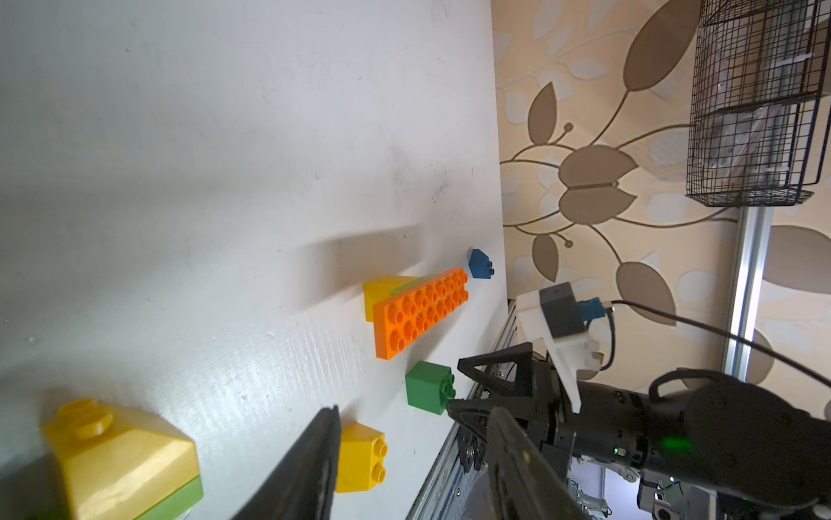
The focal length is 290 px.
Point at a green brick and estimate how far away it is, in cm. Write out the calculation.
Location: (428, 380)
Endpoints: (405, 380), (455, 394)
Span in the image = √((455 - 405)² + (394 - 380)²) = 52 px
Actual span ≈ 5.3 cm
Depth = focal length × actual span / span in the image = 290 × 5.3 / 52 = 29.6 cm
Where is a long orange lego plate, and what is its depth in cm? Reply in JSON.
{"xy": [405, 315], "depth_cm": 18.7}
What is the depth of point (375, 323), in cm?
17.2
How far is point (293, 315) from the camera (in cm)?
18.2
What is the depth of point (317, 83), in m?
0.195
